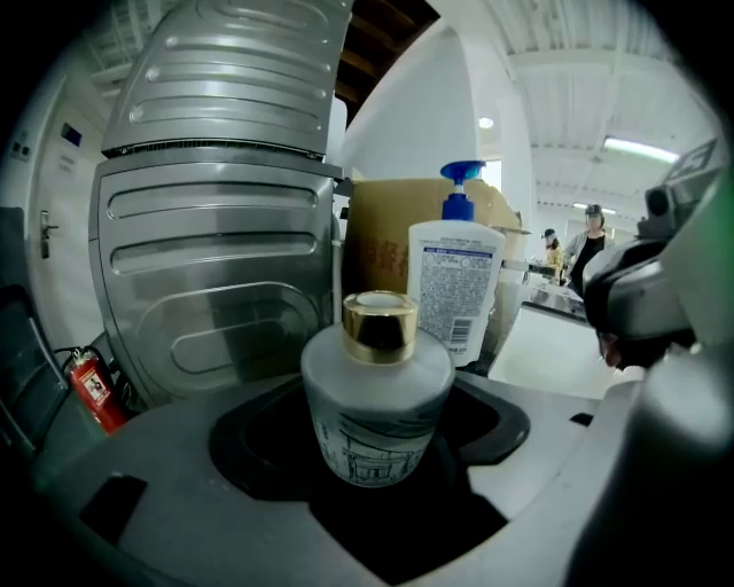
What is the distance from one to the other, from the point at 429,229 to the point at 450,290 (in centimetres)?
5.5

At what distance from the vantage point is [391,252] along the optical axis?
0.50 meters

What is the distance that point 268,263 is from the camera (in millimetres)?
309

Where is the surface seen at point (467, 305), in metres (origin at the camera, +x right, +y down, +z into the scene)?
(0.085, 0.013, 0.140)

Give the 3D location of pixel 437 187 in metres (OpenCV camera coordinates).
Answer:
(0.162, -0.249, 0.365)

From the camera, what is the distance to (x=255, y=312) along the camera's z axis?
31.2 centimetres

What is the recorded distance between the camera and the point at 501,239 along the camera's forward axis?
0.12m

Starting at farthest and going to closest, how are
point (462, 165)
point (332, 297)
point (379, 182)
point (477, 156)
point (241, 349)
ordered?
point (477, 156)
point (379, 182)
point (332, 297)
point (241, 349)
point (462, 165)

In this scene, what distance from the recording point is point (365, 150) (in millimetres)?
1234

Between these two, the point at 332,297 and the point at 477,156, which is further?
the point at 477,156

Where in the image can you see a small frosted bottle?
[376,401]

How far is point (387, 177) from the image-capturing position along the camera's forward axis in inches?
44.62

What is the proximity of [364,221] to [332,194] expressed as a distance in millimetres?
231

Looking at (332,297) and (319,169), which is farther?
(332,297)

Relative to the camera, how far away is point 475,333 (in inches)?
5.81

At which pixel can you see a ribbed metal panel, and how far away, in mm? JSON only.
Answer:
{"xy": [218, 229], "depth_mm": 233}

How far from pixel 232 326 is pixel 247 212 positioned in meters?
0.22

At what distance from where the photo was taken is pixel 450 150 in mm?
769

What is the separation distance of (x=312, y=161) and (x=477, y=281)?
1.241 ft
